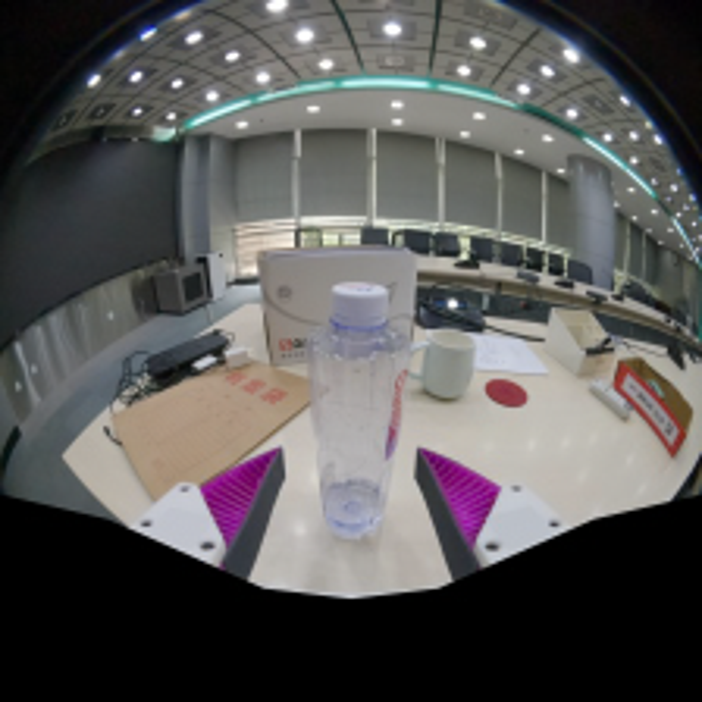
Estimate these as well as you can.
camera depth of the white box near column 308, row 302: 50.6 centimeters
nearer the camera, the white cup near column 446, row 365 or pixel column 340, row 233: the white cup near column 446, row 365
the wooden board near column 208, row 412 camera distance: 39.5 centimeters
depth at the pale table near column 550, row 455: 30.0 centimeters
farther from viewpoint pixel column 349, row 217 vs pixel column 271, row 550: pixel column 349, row 217
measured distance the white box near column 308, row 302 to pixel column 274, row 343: 10.5 centimeters
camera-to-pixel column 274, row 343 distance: 52.2 centimeters
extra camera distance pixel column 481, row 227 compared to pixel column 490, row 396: 437.7 centimeters
